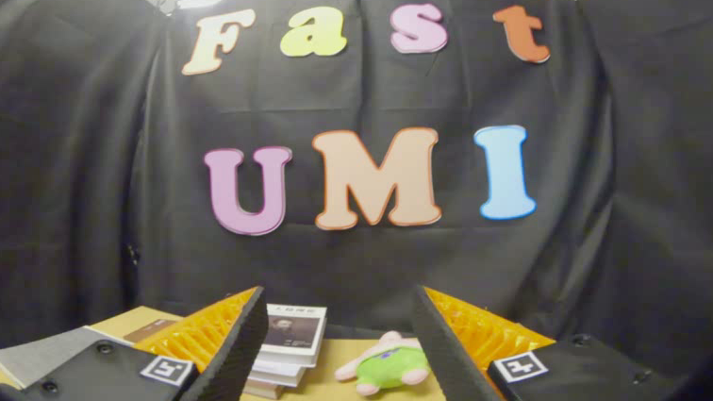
**How far is the spot at pixel (405,107) away from the spot at pixel (164,348), in inches? Digits only.**
36.3

**How far from the camera would you say the spot at pixel (258,161) is, in inches? Digits only.**
36.8

**Which object has the greater depth, the spot at pixel (164,348) or the spot at pixel (405,107)?**
spot at pixel (405,107)

**Guess how far the spot at pixel (208,191) is from the lens. In inches, please. Digits only.**
37.9

**the depth at the spot at pixel (221,36), in inches? Digits only.**
38.3

**Give the depth of the spot at pixel (125,235) relative to the camera. In inches, please. Digits only.**
35.1

**From where this photo was taken, how far away is the spot at pixel (195,180), in inches? Digits only.**
37.8

**Not the pixel distance, the real one: how far is the spot at pixel (208,191) from the spot at pixel (221,36), in inches? Digits only.**
27.7

